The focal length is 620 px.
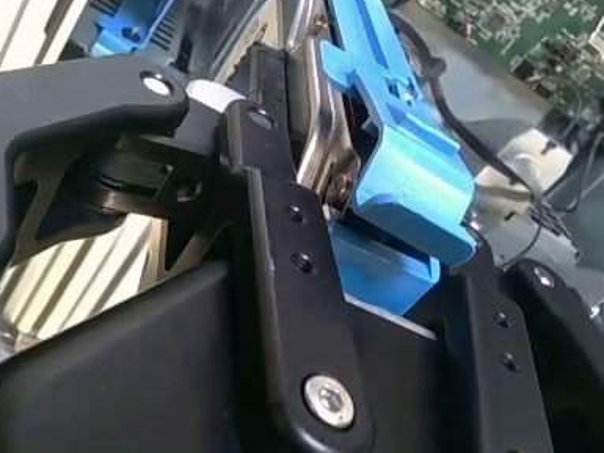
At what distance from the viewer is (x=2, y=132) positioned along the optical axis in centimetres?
8.1

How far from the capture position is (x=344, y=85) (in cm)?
13.3

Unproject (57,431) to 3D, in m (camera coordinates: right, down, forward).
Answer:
(-0.023, 0.020, 0.060)

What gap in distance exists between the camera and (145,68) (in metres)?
0.110

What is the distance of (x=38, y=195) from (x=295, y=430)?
0.057 metres

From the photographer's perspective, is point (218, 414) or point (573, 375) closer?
point (218, 414)

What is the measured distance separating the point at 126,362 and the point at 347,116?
7.7cm

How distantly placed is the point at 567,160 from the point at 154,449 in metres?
0.391

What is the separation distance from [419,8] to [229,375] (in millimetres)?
386

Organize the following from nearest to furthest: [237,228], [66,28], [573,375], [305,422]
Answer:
[305,422], [237,228], [573,375], [66,28]

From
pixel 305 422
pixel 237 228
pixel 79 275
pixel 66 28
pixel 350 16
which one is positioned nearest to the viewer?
pixel 305 422

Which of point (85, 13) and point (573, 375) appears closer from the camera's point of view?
point (573, 375)

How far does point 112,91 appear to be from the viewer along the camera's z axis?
10.0 centimetres

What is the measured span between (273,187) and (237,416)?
3.8 centimetres

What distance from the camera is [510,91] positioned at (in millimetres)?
455

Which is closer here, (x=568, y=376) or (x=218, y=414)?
(x=218, y=414)

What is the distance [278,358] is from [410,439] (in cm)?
2.4

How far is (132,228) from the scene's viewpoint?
19.99 inches

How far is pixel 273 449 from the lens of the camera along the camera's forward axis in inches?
2.62

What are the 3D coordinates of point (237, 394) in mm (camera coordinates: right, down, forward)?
(-8, 20, 74)

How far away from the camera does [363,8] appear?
170 mm

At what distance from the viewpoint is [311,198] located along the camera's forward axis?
0.336ft

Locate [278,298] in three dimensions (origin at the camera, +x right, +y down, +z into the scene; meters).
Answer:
(-0.003, 0.009, 0.079)
